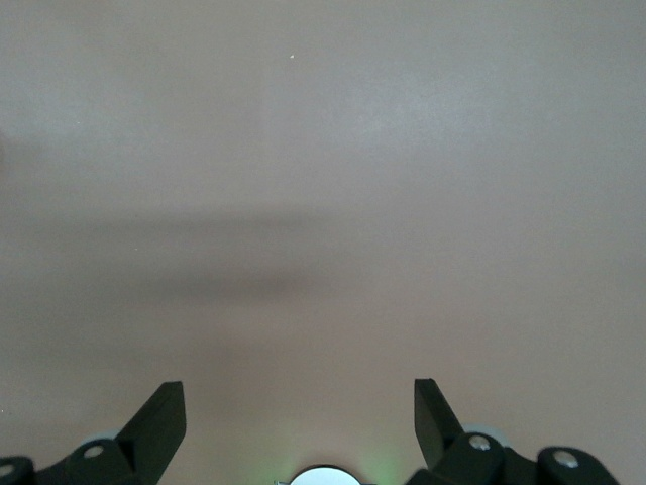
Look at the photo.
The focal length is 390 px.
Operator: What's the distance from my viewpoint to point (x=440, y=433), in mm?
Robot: 115 mm.
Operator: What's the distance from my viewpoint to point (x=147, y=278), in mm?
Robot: 639 mm.
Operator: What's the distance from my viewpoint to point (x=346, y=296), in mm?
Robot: 634 mm.
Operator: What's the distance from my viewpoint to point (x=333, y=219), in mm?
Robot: 608 mm.
